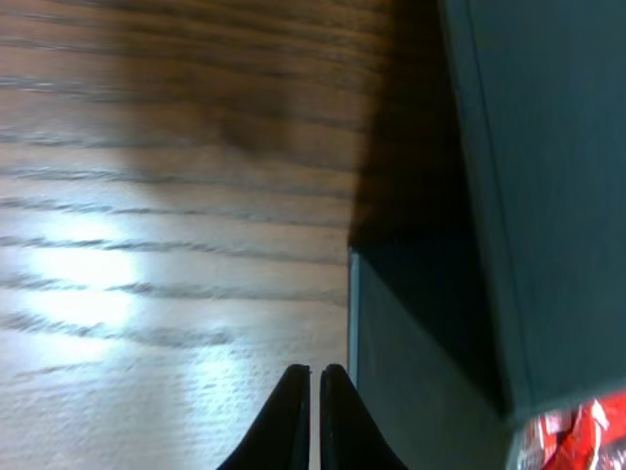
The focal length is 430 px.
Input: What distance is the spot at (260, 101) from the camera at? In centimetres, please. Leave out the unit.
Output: 11.9
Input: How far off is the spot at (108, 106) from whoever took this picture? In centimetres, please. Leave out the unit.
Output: 10.8
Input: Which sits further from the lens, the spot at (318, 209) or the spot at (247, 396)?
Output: spot at (247, 396)
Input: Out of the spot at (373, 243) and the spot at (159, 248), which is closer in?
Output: spot at (159, 248)
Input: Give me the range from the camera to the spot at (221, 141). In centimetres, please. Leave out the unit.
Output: 12.0
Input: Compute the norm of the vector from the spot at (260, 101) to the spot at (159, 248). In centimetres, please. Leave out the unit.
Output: 5.3
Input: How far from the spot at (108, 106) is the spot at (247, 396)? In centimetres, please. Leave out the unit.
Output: 11.2
